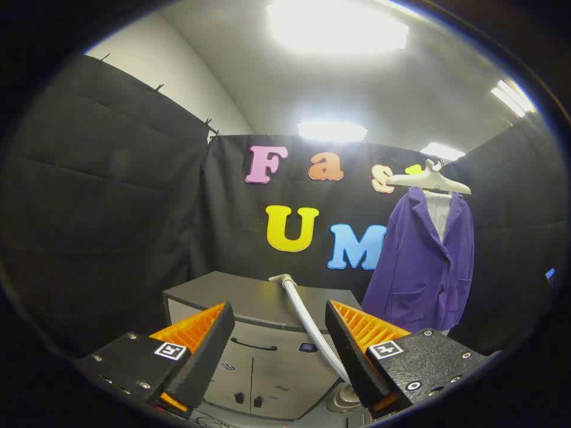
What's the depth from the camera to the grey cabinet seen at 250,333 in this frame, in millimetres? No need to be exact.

~383 millimetres

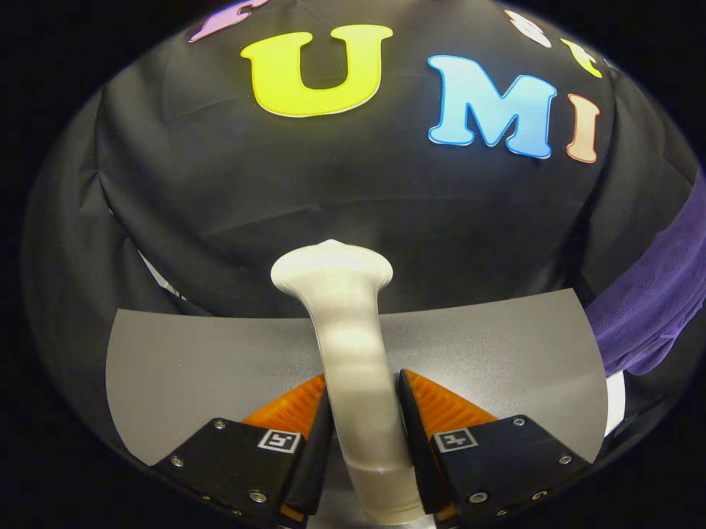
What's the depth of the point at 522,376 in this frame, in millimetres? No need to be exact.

~142 millimetres

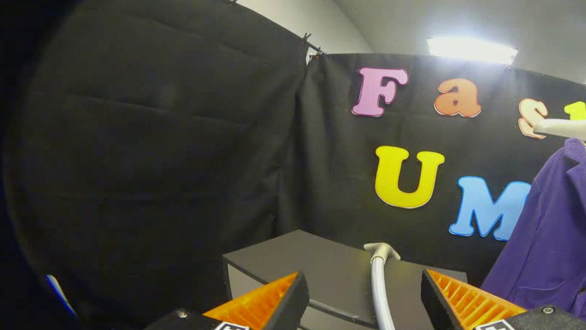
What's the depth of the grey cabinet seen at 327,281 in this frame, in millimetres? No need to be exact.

~461 millimetres

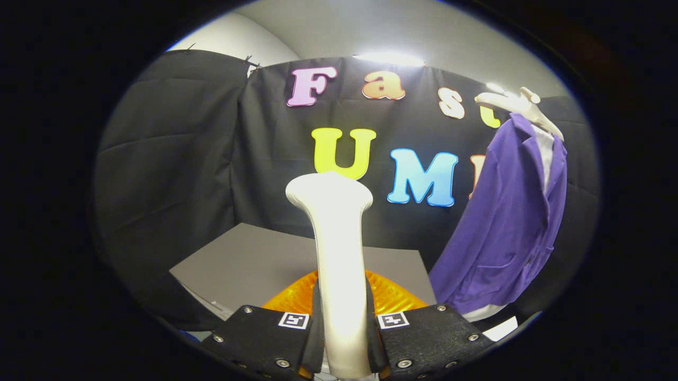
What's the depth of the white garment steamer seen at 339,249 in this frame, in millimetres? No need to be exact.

~118 millimetres

